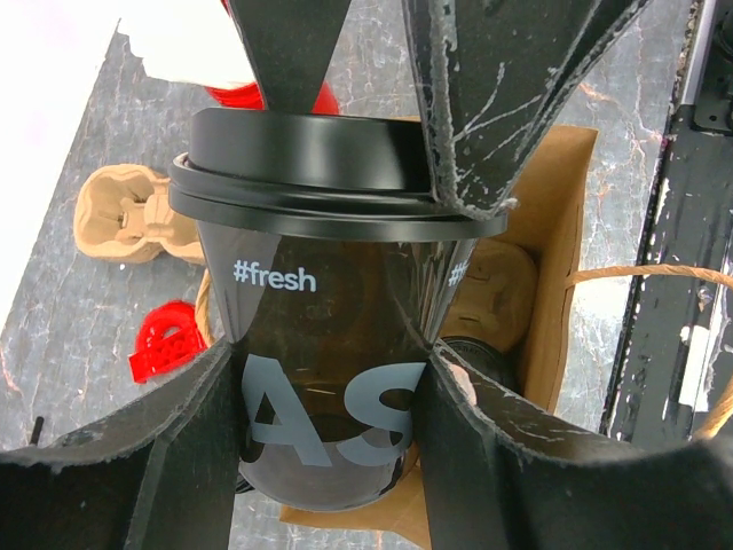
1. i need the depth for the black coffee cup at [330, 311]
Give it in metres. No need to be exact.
0.10m
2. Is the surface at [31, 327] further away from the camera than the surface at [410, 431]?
yes
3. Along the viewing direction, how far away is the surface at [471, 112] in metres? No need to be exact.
0.08m
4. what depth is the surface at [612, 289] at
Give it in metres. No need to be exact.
0.48m
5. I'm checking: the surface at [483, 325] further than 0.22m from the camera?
yes
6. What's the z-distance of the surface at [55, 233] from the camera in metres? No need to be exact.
0.63m
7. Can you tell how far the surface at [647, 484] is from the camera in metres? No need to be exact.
0.04m
